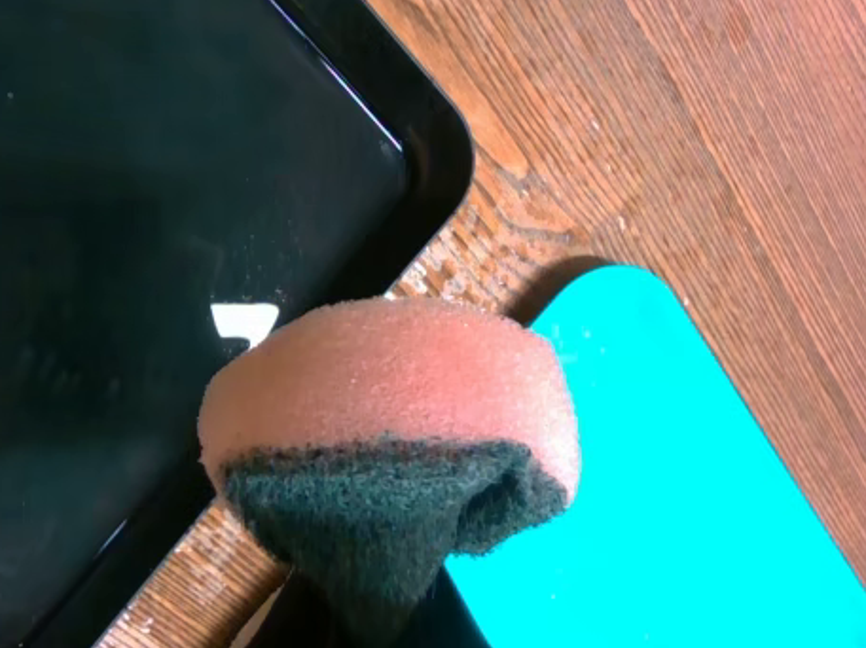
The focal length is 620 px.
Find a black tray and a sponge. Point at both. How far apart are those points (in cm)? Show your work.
Black tray: pixel (72, 163), depth: about 20.9 cm
Sponge: pixel (389, 421), depth: about 6.8 cm
Offset in the image plane: about 12.3 cm
Depth offset = 20.9 - 6.8 = 14.1 cm
Straight-line distance = sqrt(offset in the image plane^2 + depth offset^2) = sqrt(12.3^2 + 14.1^2) = 18.7 cm
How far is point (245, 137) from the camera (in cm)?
22.7
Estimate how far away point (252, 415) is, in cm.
7.3
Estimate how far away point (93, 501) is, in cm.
22.8
